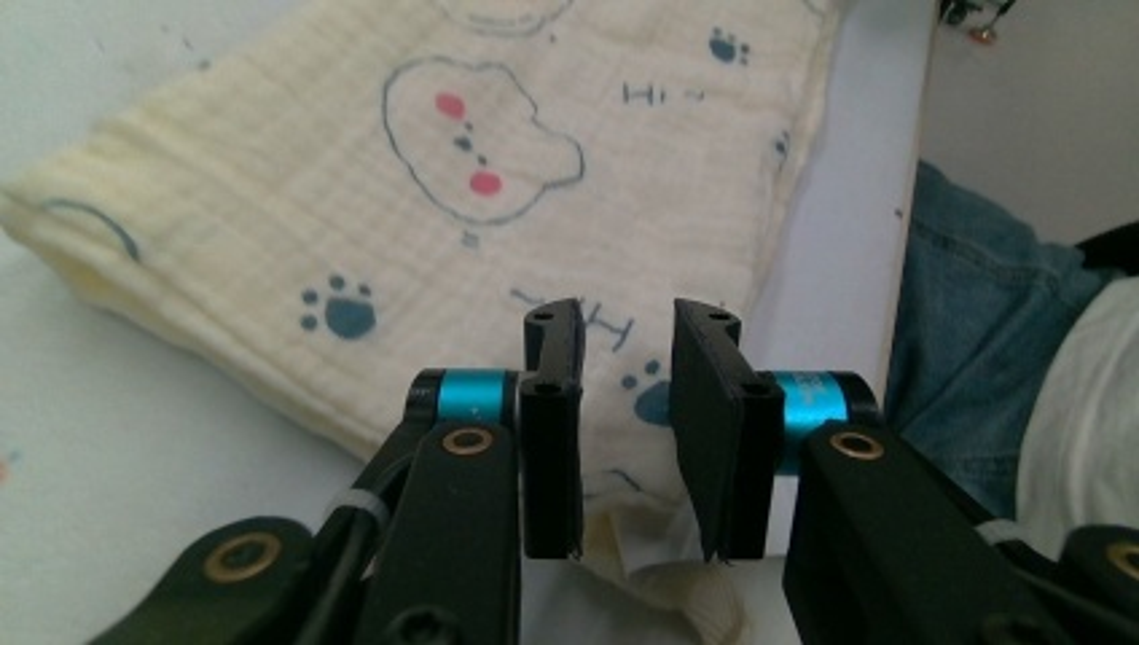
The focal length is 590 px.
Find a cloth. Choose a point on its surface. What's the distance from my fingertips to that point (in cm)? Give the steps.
Where the fingertips would meet: at (619, 361), depth ≈ 11.4 cm
Cloth: at (444, 162), depth ≈ 15.3 cm
Ahead = object depth − fingertip depth = 15.3 − 11.4 = 3.9 cm
Right of the fingertips ≈ -4.2 cm
Down from the fingertips ≈ -4.9 cm
Straight-line distance = √(ahead² + right² + down²) = √(3.9² + (-4.2)² + (-4.9)²) = 7.5 cm
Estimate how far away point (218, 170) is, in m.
0.121
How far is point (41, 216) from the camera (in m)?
0.103
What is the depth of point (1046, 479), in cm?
21.4
